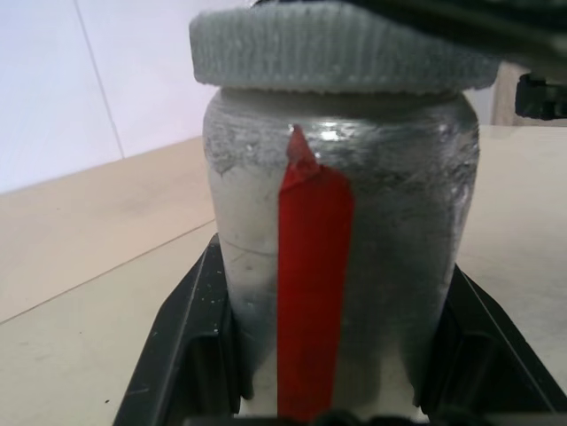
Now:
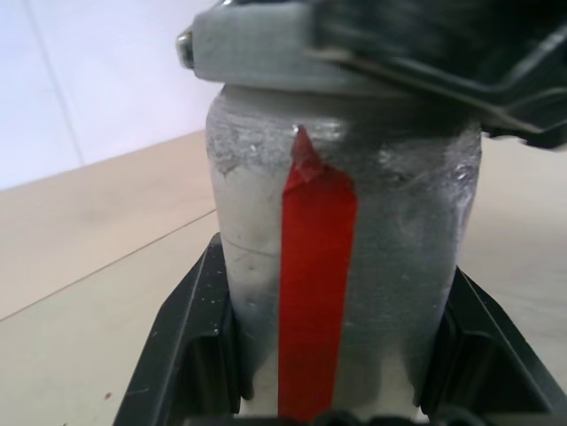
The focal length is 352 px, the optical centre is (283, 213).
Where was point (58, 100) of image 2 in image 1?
[101, 94]
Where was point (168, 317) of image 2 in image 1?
on the gripper
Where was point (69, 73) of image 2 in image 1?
[112, 68]
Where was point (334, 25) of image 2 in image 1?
moved
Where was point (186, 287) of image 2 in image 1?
on the gripper
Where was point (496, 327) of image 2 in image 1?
on the gripper
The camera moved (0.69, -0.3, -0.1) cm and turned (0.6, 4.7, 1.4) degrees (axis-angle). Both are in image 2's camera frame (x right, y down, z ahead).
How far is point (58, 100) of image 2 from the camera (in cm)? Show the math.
Match in image 1: (101, 94)
Lens distortion: small
Without the rotation = (101, 94) rotated by (-0.6, -4.7, -1.4) degrees = (60, 98)
Parallax in x = 60 - 58 = 2 px, too small to triangulate
Estimated depth ≈ 54.7 cm
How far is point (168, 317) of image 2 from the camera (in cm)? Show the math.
Match in image 1: it moves with the camera, so can't triangulate
Estimated depth ≈ 6.2 cm
